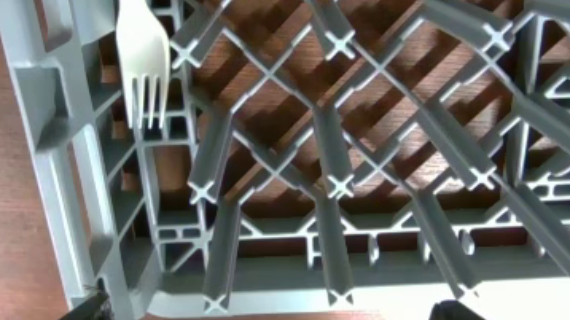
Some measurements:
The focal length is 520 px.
**Question:** What's the z-distance of the white fork from the camera? Tell me briefly. Don't guess: give 'unknown' if it isn't shown.
**Answer:** The white fork sits about 8.9 in away.

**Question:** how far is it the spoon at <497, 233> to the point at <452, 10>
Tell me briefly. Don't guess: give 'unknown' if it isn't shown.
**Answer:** unknown

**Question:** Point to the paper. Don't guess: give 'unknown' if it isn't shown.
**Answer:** unknown

